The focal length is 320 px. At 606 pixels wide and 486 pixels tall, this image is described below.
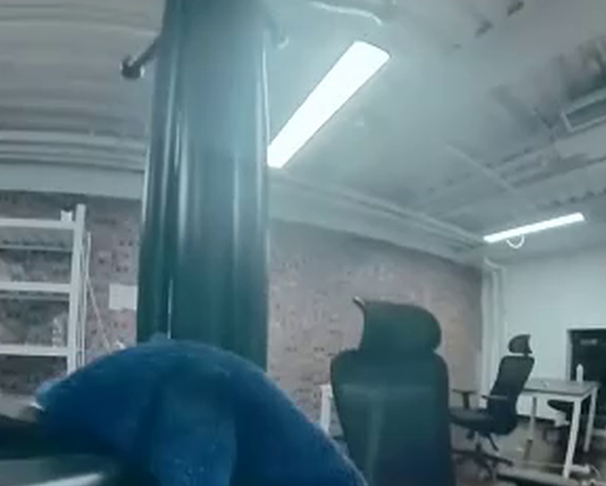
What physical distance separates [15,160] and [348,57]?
2.69 meters

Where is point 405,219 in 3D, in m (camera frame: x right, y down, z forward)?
(1.210, -0.294, 3.997)

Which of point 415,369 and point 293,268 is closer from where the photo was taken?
point 415,369

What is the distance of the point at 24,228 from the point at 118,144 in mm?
969

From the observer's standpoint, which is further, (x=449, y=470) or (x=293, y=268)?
(x=293, y=268)

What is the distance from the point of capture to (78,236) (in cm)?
175.5

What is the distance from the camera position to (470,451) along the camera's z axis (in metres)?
2.68

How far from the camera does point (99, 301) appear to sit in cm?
224.4

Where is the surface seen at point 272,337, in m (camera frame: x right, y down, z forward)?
(-0.279, 0.930, 3.081)

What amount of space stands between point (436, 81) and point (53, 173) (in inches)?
121.61

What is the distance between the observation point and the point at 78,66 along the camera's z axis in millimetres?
1868

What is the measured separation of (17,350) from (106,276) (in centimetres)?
104.7

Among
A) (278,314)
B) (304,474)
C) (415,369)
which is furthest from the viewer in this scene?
(278,314)

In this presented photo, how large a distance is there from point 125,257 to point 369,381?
7.903ft

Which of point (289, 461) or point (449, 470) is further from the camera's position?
point (449, 470)

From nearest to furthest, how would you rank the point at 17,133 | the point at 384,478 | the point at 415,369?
the point at 384,478, the point at 415,369, the point at 17,133

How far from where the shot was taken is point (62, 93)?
203.0 centimetres

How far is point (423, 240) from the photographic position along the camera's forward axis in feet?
15.39

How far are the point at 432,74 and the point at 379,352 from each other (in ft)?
7.40

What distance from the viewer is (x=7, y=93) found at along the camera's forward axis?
1.80m

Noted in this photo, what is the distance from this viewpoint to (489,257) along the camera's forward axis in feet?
16.70

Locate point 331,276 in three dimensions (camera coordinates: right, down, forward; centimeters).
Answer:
(32.2, 36.9, 367.3)

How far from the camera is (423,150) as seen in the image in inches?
128.91
